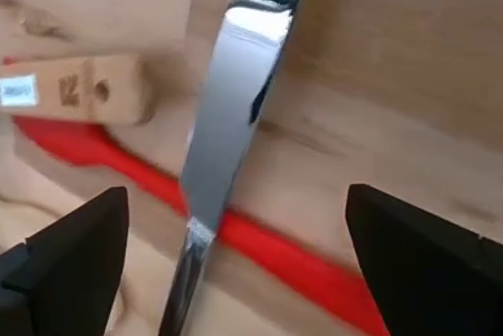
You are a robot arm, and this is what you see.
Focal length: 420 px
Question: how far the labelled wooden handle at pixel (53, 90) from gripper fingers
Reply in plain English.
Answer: The labelled wooden handle at pixel (53, 90) is 98 mm away.

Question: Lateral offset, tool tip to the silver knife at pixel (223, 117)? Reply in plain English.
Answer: Something like 5 mm to the left.

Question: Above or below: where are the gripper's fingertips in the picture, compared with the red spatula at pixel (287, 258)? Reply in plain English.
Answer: The gripper's fingertips appear above the red spatula at pixel (287, 258) in the picture.

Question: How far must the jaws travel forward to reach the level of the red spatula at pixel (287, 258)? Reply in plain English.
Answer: About 25 mm, forward only.

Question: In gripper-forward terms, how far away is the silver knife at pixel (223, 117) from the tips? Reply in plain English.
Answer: Around 28 mm forward.

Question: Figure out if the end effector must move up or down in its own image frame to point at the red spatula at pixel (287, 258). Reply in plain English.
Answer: Down from the camera's view.

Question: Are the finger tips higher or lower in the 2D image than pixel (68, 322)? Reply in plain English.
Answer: In the 2D image, the finger tips appear higher than pixel (68, 322).

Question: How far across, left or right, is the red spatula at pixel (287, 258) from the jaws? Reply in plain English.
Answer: My estimate is 18 mm to the right.

